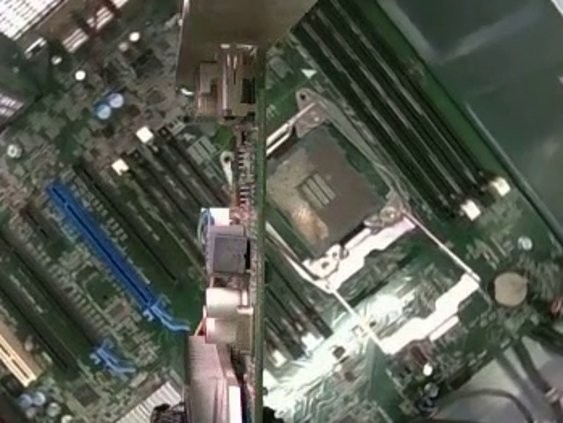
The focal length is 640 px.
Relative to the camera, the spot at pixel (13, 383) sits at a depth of 354 millimetres.
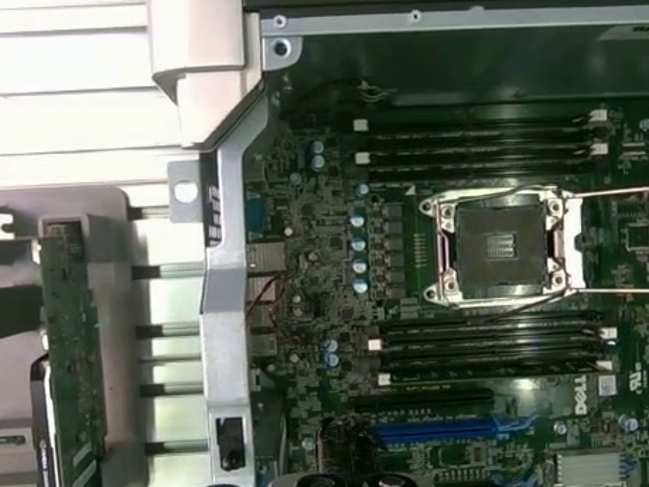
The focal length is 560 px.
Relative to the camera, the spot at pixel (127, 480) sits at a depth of 353 millimetres.
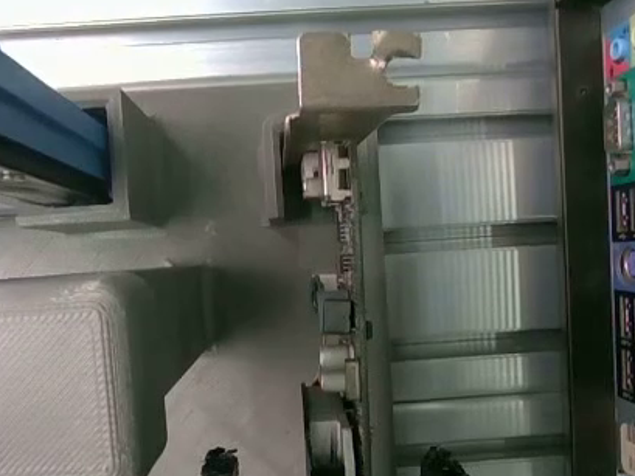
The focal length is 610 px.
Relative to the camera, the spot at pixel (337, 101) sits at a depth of 98 millimetres.
